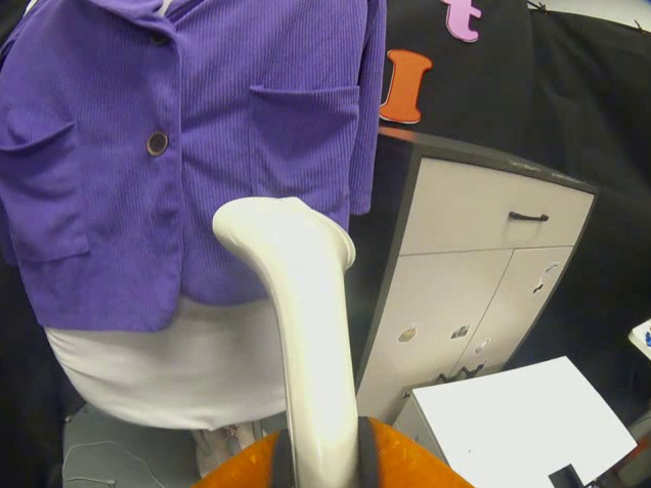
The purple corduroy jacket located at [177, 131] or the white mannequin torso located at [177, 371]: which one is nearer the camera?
purple corduroy jacket
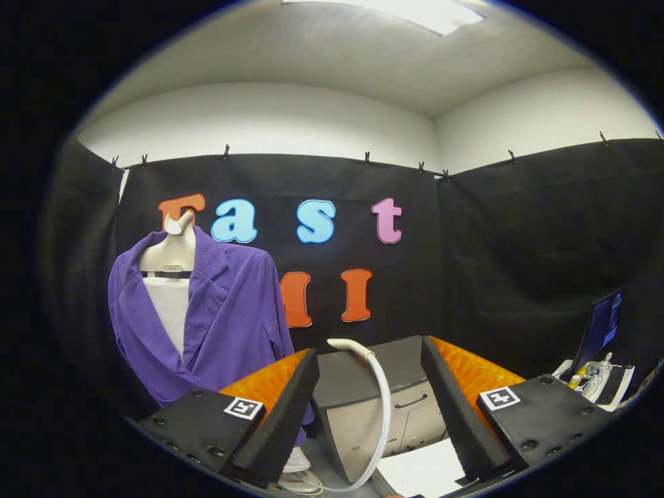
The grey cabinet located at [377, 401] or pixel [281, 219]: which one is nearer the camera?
grey cabinet located at [377, 401]
